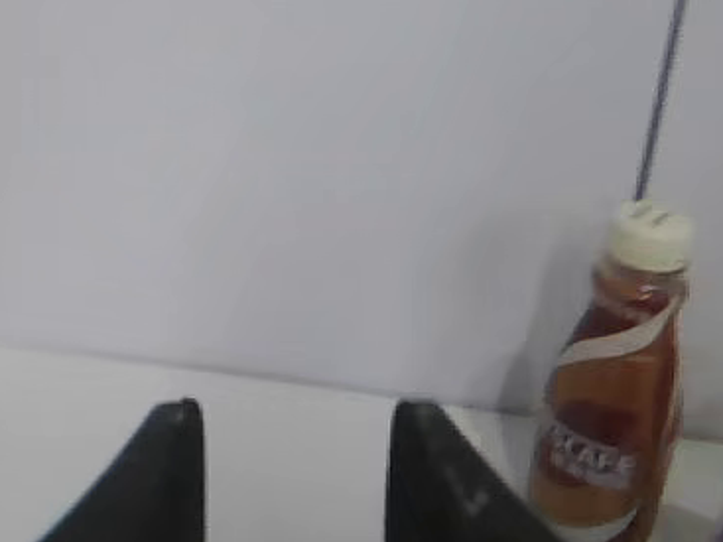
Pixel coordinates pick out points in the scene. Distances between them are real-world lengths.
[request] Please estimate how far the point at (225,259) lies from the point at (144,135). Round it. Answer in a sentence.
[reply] Measured in 3D, the distance from the point at (225,259) to the point at (144,135) is 0.08 metres.
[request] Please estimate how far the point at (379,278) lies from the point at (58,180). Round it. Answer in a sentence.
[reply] Measured in 3D, the distance from the point at (379,278) to the point at (58,180) is 0.18 metres.
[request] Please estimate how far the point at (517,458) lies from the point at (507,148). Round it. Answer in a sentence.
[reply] Measured in 3D, the distance from the point at (517,458) to the point at (507,148) is 0.16 metres.
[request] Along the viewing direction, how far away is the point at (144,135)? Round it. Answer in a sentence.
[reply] The point at (144,135) has a depth from the camera of 0.49 metres.
